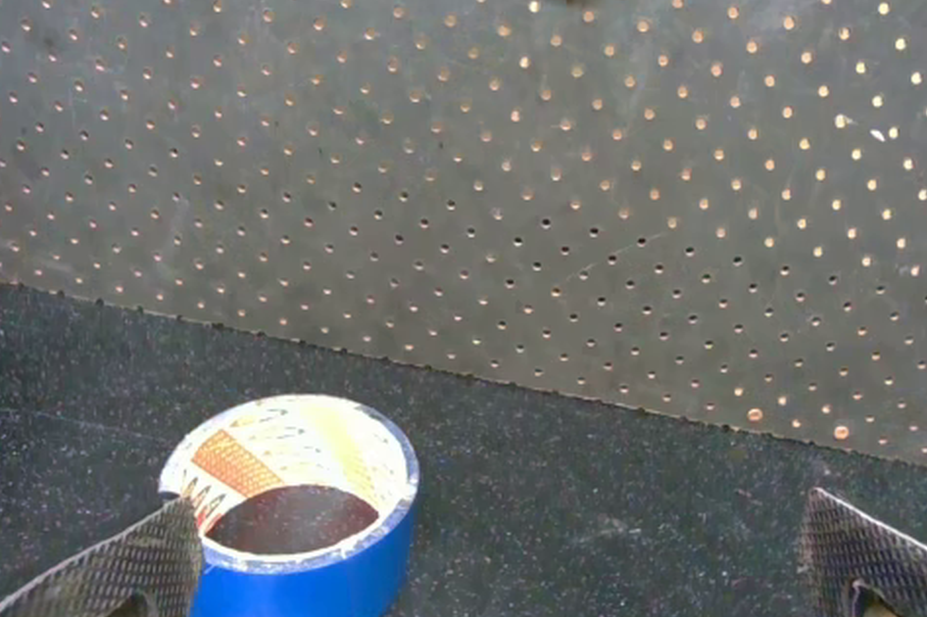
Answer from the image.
Q1. From the camera's view, which way should the gripper move to reach the blue tape roll at pixel column 279, row 604: left or right?
A1. Left.

Q2. Coming at the blue tape roll at pixel column 279, row 604 from the side opposite the gripper: is that from the left or right in the image?
A2. Left.

Q3. If a printed copy of the photo were rotated by 180 degrees once, where would the pegboard at pixel column 714, row 192 be, left or right?
A3. Left.

Q4. Would the pegboard at pixel column 714, row 192 sit on the right once the photo is rotated through 180 degrees?
A4. No.

